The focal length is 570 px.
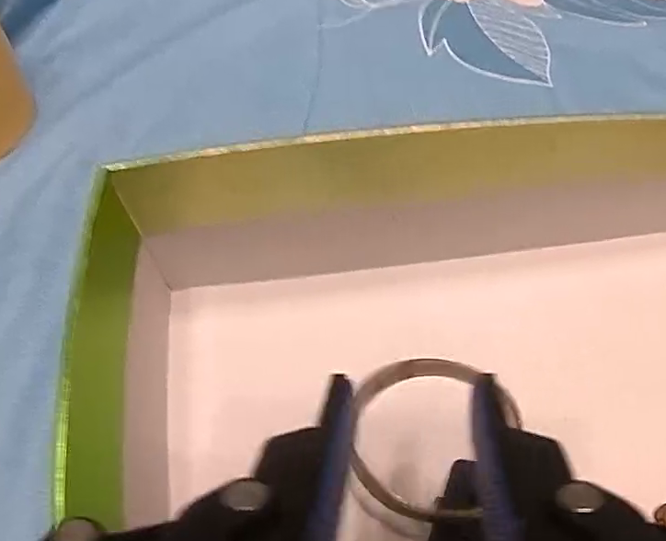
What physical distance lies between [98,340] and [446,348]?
119 millimetres

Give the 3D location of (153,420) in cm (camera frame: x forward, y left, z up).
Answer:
(17.6, 6.0, -4.9)

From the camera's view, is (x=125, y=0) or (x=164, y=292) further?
(x=125, y=0)

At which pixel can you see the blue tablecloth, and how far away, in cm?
[226, 59], 29.9 cm

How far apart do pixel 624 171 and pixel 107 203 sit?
17.4 cm

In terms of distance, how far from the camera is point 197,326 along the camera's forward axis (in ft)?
0.69

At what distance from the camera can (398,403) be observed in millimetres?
190

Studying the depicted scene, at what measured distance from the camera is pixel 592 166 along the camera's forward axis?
0.18m

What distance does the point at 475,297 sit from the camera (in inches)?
8.24

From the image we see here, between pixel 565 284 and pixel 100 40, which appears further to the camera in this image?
pixel 100 40

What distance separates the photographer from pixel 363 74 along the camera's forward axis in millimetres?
288

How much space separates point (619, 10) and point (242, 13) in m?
0.25

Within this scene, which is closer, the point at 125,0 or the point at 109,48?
the point at 109,48

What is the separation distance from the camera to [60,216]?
246 mm

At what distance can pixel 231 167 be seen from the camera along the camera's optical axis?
0.17 m

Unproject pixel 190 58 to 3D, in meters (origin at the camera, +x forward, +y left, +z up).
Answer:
(0.302, 0.084, 0.120)

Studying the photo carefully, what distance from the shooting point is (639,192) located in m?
0.19

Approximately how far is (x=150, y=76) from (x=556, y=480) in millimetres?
292
